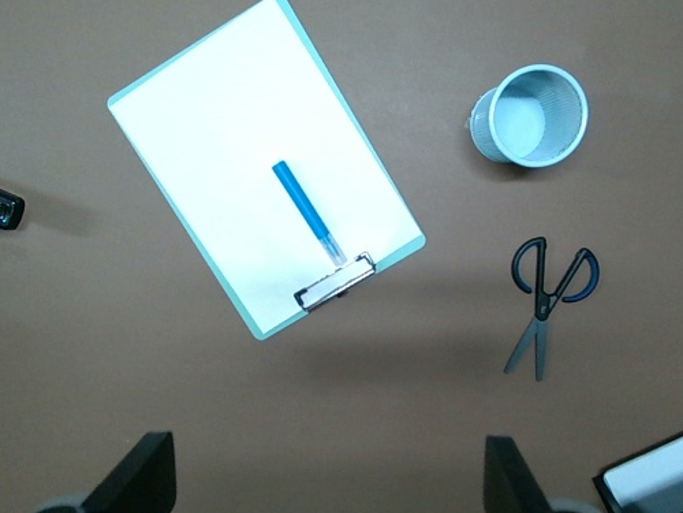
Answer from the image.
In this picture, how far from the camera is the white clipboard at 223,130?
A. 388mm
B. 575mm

B

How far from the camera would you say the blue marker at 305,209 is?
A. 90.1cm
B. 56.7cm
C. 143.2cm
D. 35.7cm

B

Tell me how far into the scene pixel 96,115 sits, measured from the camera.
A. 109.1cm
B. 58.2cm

B

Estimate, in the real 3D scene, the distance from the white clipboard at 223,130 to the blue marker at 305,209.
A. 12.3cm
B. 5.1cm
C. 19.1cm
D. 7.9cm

A

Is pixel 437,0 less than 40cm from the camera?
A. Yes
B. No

B

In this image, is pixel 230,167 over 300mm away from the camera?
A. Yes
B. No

A

